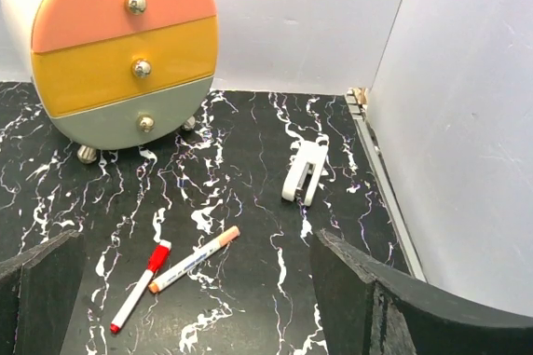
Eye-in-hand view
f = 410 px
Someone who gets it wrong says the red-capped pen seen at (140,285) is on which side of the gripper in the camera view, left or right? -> Right
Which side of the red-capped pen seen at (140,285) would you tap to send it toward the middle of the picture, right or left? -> Left
